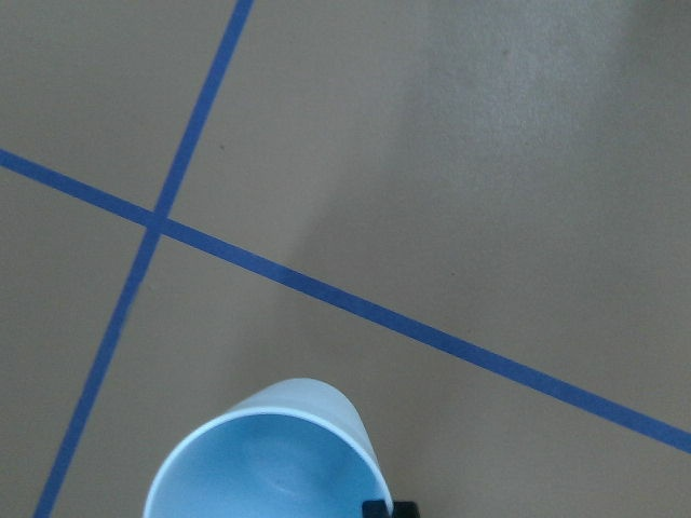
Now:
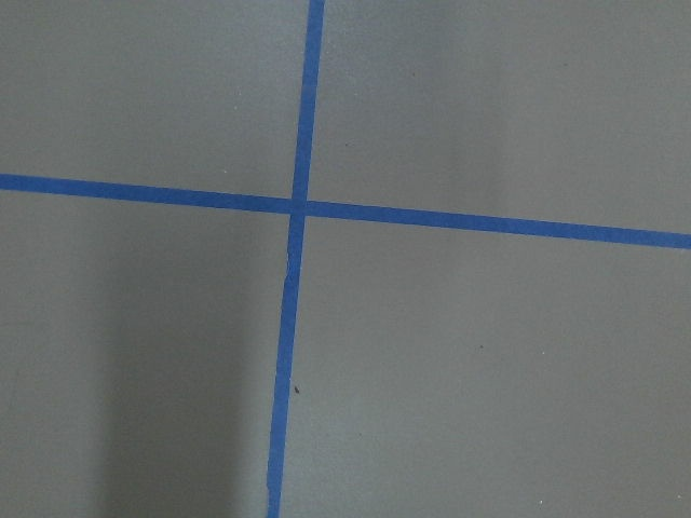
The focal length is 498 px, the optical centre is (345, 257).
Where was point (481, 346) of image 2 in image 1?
out of view
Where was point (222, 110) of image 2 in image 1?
out of view
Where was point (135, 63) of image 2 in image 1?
[682, 270]
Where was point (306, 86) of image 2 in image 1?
out of view
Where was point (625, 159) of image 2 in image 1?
out of view
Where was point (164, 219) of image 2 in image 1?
[663, 462]
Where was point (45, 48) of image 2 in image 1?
[581, 225]
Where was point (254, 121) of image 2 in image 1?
out of view
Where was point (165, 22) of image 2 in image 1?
out of view
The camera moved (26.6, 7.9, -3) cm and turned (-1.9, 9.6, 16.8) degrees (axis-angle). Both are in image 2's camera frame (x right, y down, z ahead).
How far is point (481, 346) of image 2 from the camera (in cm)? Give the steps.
Match in image 1: out of view, so can't triangulate
Depth by eye ≈ 33.7 cm
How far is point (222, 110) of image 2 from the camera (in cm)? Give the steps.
Match in image 1: out of view, so can't triangulate
Depth by eye ≈ 32.7 cm
